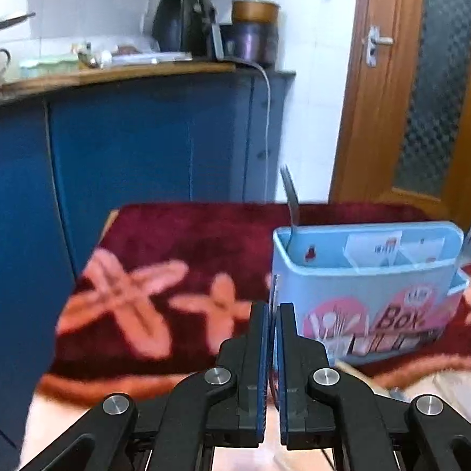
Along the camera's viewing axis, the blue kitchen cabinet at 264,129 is 1.414 meters out.
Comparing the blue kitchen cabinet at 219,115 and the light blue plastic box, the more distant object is the blue kitchen cabinet.
